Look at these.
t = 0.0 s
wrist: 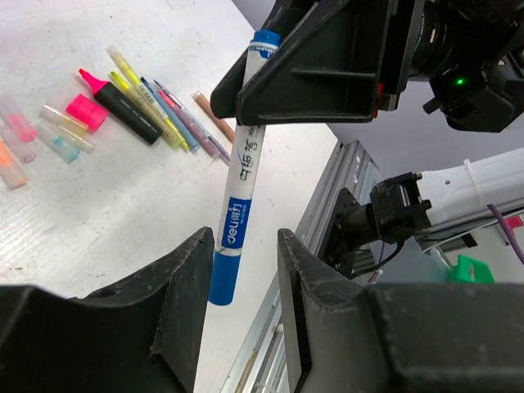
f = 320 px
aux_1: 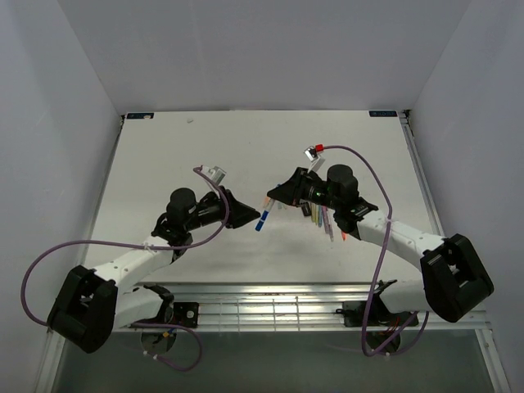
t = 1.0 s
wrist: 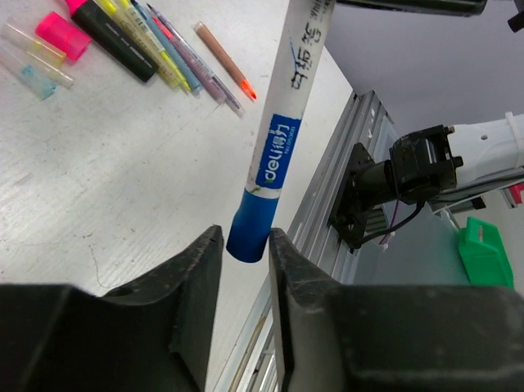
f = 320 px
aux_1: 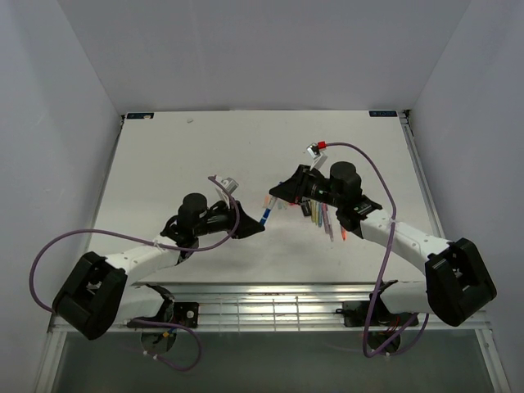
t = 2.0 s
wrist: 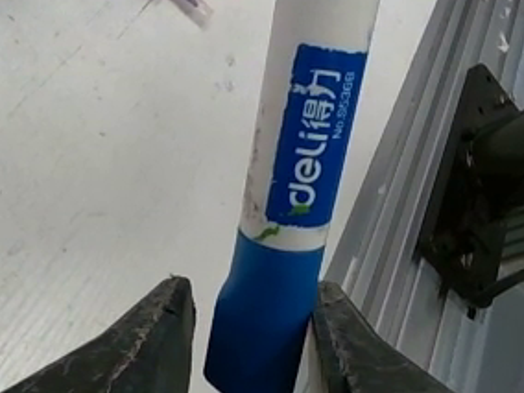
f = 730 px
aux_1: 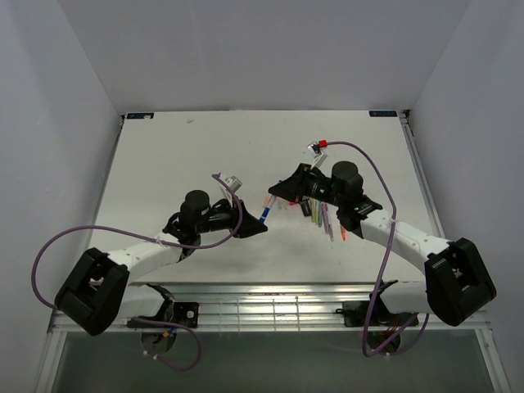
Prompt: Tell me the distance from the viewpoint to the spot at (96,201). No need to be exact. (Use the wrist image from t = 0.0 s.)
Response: ~11 inches.

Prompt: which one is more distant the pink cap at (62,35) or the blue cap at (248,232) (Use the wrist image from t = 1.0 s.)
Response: The pink cap.

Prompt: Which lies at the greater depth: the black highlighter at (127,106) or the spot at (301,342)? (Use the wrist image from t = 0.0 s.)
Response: The black highlighter at (127,106).

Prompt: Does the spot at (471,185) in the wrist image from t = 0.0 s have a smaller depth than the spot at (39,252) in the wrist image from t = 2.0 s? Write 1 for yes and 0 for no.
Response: 0

